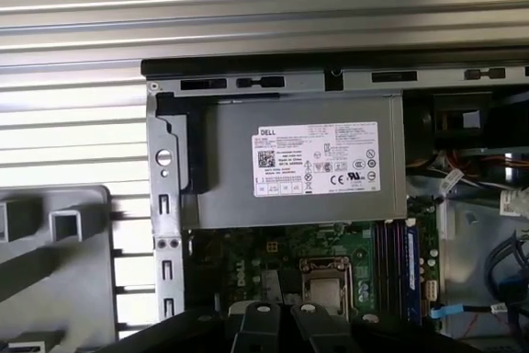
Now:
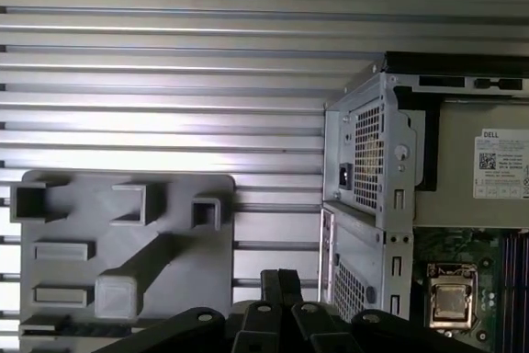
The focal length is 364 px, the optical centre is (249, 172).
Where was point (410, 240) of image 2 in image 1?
[179, 243]
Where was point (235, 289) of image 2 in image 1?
[119, 296]
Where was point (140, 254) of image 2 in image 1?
out of view
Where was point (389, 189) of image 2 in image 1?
[154, 195]
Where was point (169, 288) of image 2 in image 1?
[51, 300]
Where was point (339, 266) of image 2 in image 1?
hidden
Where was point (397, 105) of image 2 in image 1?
[155, 111]
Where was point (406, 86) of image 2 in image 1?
[168, 92]
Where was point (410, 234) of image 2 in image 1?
[177, 238]
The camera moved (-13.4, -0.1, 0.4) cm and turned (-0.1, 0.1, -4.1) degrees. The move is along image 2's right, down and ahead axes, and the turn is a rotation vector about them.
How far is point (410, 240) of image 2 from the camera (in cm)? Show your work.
Same point in image 1: (179, 243)
Lens distortion: small
Corrected for the turn = (179, 243) rotated by (0.1, -0.1, 4.1) degrees = (173, 237)
Parallax in x = 173 - 410 = -237 px
Pixels from centre = 173 - 249 = -76 px
Depth = (focal length · move right - pixels from centre · move ahead) / parallax = (364 · (-13.4) - (-76) · 0.4) / (-237) = (-4877.6 - (-30.4)) / (-237) = -4847.2 / (-237) = 20.5 cm
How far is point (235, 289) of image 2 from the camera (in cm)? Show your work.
Same point in image 1: (119, 296)
Lens distortion: small
Corrected for the turn = (119, 296) rotated by (0.1, -0.1, 4.1) degrees = (110, 286)
Parallax in x = 110 - 235 = -125 px
Pixels from centre = 110 - 249 = -139 px
Depth = (focal length · move right - pixels from centre · move ahead) / parallax = (364 · (-13.4) - (-139) · 0.4) / (-125) = (-4877.6 - (-55.6)) / (-125) = -4822 / (-125) = 38.6 cm
